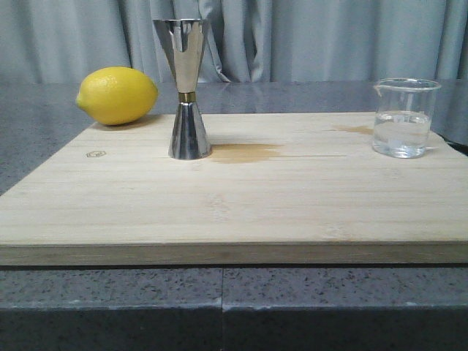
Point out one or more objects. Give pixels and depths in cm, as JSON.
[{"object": "glass measuring beaker", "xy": [401, 126], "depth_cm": 30.0}, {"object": "yellow lemon", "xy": [112, 96], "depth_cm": 37.7}, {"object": "grey curtain", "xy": [243, 41], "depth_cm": 73.9}]
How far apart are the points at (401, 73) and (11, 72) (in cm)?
81.8
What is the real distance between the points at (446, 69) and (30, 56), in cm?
86.8
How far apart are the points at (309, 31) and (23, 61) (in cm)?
60.0
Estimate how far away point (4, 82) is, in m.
0.76
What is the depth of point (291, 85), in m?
0.80
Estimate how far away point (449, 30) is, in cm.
72.5
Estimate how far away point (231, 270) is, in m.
0.21
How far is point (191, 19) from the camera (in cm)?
69.4
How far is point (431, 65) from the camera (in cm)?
74.7
